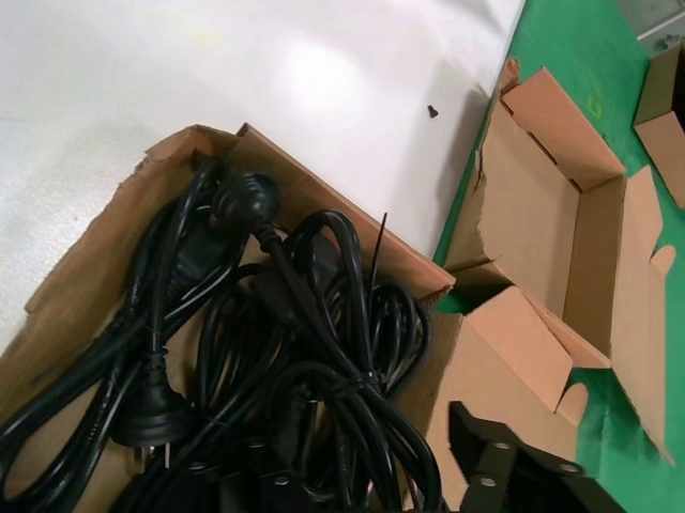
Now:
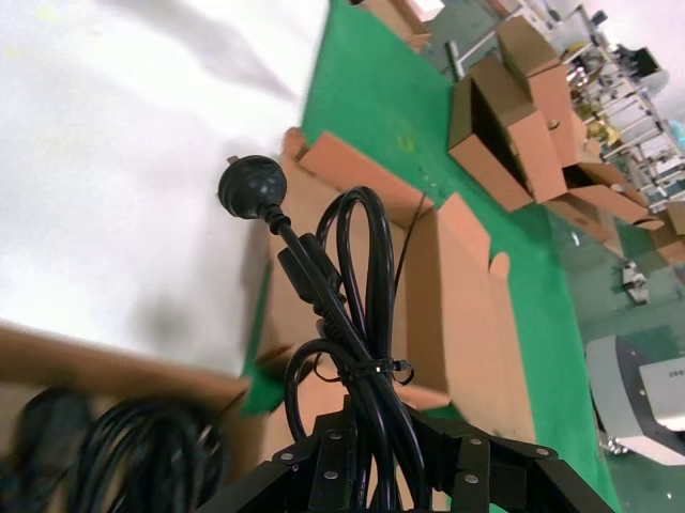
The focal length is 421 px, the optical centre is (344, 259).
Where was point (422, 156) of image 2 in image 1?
[607, 124]
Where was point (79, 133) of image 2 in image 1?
[329, 18]
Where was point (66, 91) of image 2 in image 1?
out of view
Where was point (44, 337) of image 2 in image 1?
[321, 181]
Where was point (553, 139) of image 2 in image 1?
out of view
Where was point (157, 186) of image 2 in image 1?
[382, 85]
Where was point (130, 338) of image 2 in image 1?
hidden
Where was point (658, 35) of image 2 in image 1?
out of view
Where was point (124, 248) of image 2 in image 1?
[351, 134]
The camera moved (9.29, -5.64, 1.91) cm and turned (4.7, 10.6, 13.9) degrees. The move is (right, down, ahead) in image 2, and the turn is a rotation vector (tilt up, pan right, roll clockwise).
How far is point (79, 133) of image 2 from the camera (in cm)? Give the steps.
Same point in image 1: (329, 18)
Lens distortion: small
Without the rotation = (329, 18) rotated by (-4.7, -10.6, -13.9) degrees = (199, 74)
Disparity in x = 199 - 79 = 120 px
Pixels from centre = 199 - 344 = -145 px
Depth = (focal length * move right - pixels from centre * move ahead) / disparity = (421 * 9.29 - (-145) * 1.91) / 120 = (3911.09 - (-276.95)) / 120 = 4188.04 / 120 = 34.9 cm
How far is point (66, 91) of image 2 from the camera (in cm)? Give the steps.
Same point in image 1: out of view, so can't triangulate
Depth ~ 35.0 cm
